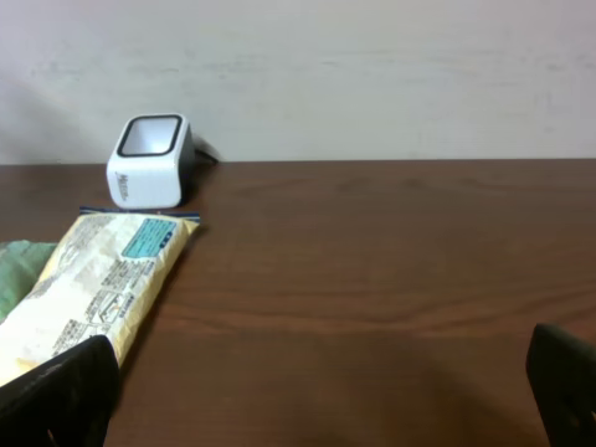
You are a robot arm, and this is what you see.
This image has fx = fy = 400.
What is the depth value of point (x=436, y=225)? Point (x=436, y=225) sits about 43.9 cm away.
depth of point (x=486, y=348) Roughly 29.3 cm.
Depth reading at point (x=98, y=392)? It's 8.7 cm away.
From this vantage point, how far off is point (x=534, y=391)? It's about 9.0 cm away.
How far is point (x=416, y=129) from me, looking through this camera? Depth: 57.0 cm.
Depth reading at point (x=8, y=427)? 6.4 cm from the camera.
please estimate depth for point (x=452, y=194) The depth is 49.8 cm.
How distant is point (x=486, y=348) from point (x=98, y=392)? About 28.1 cm.
